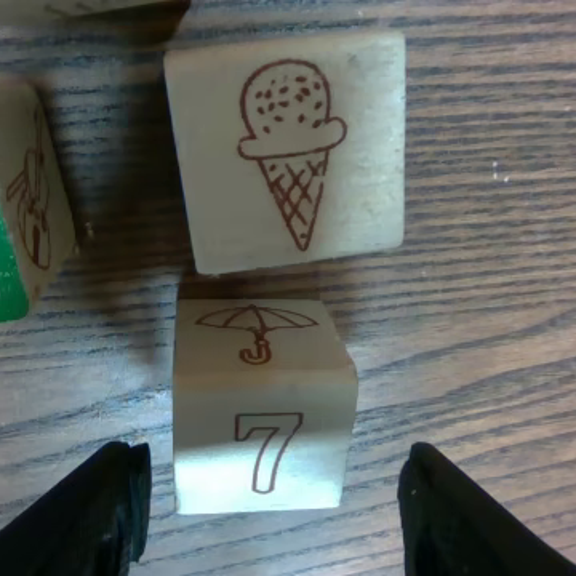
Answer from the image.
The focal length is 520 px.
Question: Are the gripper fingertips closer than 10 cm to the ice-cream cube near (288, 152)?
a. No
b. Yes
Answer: b. Yes

